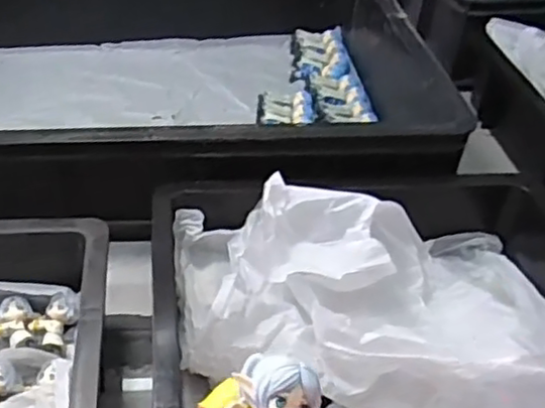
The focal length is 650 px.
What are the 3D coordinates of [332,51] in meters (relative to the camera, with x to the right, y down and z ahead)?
(0.067, -0.191, 0.845)

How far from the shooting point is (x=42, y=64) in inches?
31.21

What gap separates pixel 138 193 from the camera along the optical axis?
52.8 cm

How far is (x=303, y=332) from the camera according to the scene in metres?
0.46

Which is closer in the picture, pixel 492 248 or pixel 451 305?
pixel 451 305

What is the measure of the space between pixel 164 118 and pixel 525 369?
47.0 centimetres

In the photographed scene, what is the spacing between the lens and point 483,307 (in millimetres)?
490

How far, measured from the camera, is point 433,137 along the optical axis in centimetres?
58.0

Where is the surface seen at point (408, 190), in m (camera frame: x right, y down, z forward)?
(0.114, -0.012, 0.618)

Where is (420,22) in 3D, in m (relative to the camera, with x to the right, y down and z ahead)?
(0.179, -0.234, 0.893)

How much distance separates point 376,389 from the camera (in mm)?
449

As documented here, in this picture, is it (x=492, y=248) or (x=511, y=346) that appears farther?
(x=492, y=248)

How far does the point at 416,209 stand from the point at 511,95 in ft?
0.60

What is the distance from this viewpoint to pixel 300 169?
0.61 metres

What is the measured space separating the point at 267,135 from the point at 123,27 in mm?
412

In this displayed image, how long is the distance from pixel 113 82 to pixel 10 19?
0.573 feet

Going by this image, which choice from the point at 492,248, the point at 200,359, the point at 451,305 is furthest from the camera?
the point at 492,248

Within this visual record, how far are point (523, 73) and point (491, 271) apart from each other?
0.836 feet

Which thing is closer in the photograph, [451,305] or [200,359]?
[200,359]

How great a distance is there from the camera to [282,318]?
468 millimetres

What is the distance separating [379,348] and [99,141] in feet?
0.87

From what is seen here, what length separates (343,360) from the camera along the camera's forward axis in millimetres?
459

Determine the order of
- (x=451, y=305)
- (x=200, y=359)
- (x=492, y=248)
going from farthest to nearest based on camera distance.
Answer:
(x=492, y=248) > (x=451, y=305) > (x=200, y=359)
